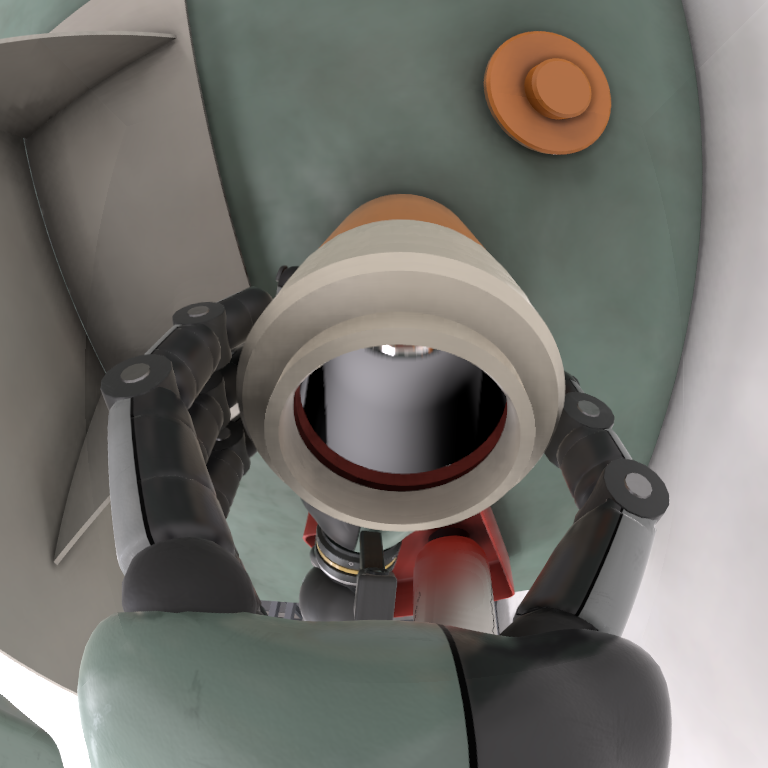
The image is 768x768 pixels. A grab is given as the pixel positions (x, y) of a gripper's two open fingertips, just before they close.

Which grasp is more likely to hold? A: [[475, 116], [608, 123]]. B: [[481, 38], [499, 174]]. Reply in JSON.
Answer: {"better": "A", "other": "slips"}

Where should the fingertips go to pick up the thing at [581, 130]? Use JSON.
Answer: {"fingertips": [[509, 33], [574, 157]]}

